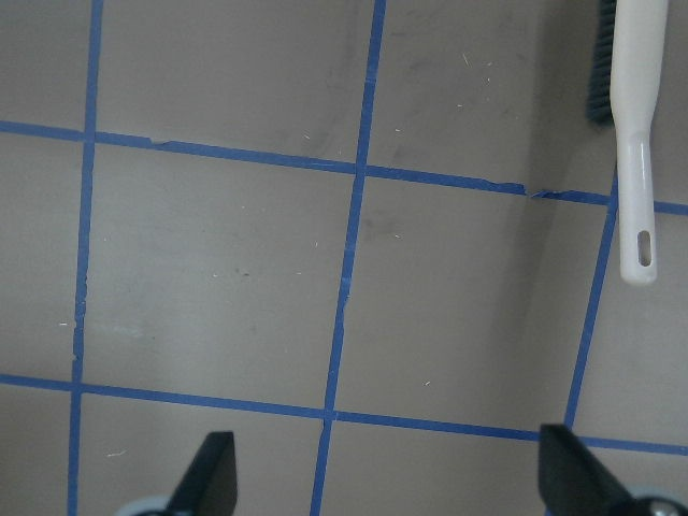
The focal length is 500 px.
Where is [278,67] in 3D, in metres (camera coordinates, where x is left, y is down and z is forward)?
(0.058, -0.168, 0.436)

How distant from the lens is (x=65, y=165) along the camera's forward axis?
447 millimetres

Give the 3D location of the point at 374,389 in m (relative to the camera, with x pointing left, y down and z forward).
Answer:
(-0.029, 0.126, 0.485)

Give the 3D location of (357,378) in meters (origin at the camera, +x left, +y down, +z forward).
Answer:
(-0.012, 0.115, 0.483)

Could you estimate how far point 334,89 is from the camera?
17.30 inches

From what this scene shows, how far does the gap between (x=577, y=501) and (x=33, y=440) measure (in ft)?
1.743

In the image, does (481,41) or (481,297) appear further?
(481,297)

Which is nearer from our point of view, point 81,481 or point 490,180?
point 490,180

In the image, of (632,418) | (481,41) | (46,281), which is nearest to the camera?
(481,41)

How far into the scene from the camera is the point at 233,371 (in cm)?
48.0

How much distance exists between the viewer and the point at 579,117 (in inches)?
17.55

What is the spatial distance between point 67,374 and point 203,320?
0.144 m

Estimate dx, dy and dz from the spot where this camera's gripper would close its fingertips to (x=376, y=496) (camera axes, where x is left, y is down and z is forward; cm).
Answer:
(-2.0, 18.1, 34.3)

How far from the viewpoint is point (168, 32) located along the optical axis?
43.0 centimetres

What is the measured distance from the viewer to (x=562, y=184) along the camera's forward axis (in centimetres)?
45.5

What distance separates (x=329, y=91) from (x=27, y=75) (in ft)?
0.868

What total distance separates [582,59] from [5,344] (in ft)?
1.940

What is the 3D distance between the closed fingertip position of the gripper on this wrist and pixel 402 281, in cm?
31.2

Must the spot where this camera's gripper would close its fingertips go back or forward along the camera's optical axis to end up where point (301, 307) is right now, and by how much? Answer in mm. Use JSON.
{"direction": "forward", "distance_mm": 310}

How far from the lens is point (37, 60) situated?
17.02 inches

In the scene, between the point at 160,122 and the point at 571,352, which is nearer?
the point at 160,122

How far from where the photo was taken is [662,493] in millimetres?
507

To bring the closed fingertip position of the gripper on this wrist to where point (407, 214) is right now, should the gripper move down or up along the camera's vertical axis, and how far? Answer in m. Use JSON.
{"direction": "up", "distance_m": 0.099}

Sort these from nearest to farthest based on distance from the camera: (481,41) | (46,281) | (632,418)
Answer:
(481,41)
(46,281)
(632,418)

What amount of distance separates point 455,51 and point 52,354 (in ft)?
1.528

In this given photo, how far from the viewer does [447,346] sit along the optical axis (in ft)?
1.570

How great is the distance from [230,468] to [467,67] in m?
0.400
